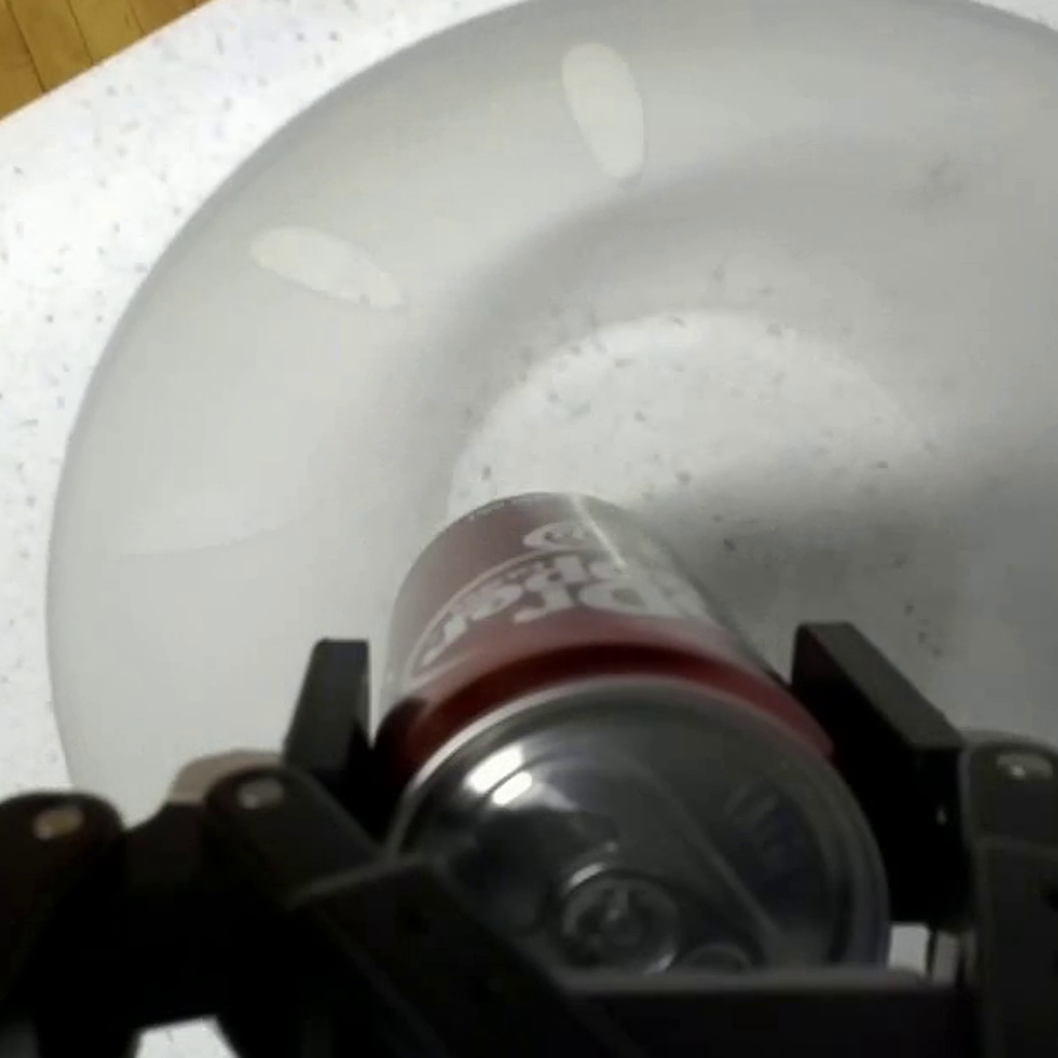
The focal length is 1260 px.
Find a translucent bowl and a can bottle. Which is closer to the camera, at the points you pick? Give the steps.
Translucent bowl: pixel (762, 254), depth ≈ 24.0 cm
Can bottle: pixel (625, 798), depth ≈ 13.4 cm
Comparison: 13.4 < 24.0
Closer: can bottle
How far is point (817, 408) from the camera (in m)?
0.250
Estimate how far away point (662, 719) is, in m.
0.134
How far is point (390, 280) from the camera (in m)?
0.232
